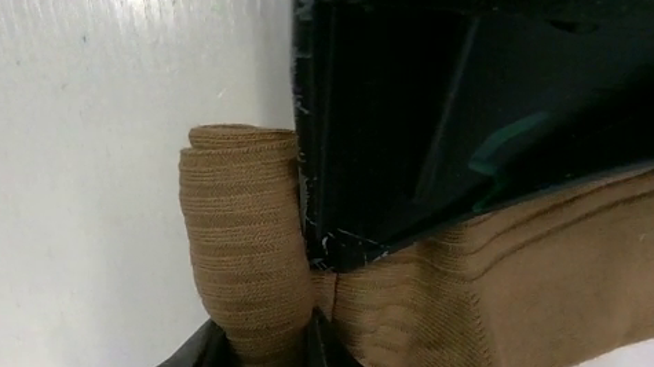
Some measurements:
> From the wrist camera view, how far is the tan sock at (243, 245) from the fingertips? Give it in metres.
About 0.035 m straight-line.
